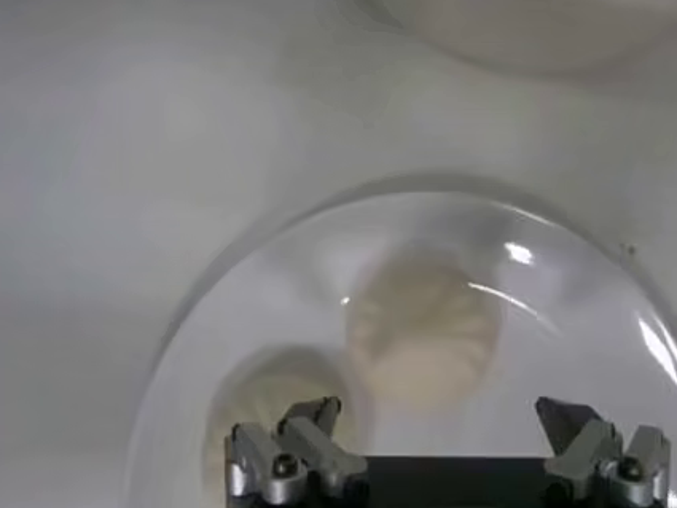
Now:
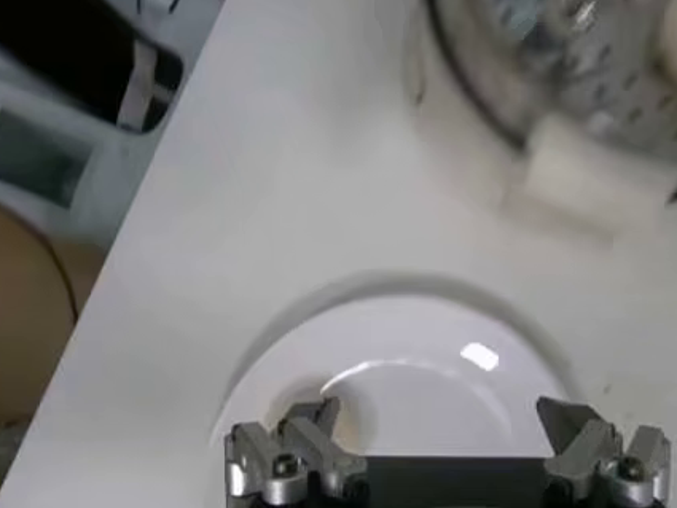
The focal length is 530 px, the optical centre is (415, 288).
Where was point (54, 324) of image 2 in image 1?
hidden
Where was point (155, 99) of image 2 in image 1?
hidden
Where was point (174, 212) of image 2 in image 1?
[22, 152]
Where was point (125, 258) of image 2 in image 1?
out of view
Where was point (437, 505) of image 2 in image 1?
on the gripper
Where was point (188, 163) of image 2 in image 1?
[29, 78]
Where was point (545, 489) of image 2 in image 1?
on the gripper
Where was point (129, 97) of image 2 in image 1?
hidden
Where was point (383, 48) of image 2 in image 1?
out of view
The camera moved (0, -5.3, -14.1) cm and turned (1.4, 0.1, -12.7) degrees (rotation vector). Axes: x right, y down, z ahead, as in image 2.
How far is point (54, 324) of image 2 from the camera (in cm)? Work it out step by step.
In image 1: hidden, so can't triangulate
Depth ≈ 108.9 cm
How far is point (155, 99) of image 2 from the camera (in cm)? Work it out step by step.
In image 1: hidden, so can't triangulate
Depth ≈ 93.6 cm
